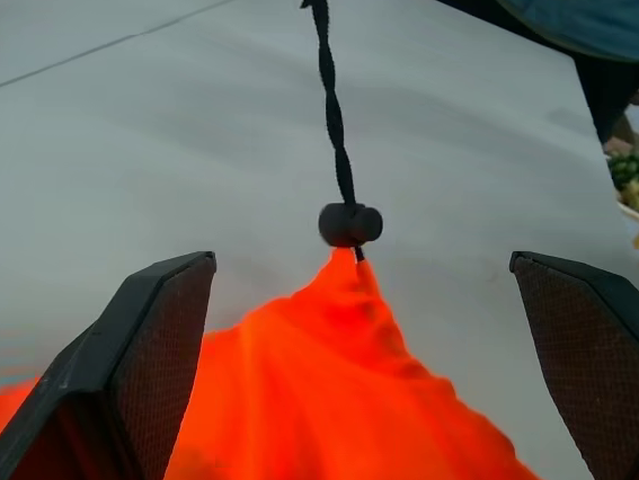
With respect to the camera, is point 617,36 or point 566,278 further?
point 617,36

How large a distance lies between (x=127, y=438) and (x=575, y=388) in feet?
0.244

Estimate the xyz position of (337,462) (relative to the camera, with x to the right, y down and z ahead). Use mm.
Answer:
(6, 74, 148)

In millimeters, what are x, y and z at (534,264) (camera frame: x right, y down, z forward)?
(46, 5, 94)

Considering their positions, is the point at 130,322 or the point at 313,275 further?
the point at 313,275

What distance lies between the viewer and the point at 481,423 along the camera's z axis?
0.543 ft

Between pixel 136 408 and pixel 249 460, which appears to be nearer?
pixel 136 408

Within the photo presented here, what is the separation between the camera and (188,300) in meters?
0.086

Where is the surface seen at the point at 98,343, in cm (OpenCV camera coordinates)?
(-3.2, 1.5, 6.3)

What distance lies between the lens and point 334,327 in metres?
0.187

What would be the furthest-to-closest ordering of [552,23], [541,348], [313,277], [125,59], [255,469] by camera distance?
[552,23], [125,59], [313,277], [255,469], [541,348]

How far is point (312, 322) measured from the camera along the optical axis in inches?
7.28

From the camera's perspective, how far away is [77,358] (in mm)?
61

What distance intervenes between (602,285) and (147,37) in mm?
362

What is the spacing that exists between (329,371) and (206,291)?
88mm

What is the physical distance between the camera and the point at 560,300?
8.4 cm

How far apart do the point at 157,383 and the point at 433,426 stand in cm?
12.4

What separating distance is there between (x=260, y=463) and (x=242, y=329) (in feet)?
0.164

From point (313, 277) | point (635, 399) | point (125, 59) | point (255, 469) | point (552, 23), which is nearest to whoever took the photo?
point (635, 399)

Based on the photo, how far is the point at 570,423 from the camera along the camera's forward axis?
0.262 feet

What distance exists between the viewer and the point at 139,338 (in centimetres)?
6.5

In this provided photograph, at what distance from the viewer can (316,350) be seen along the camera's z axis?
0.578 feet
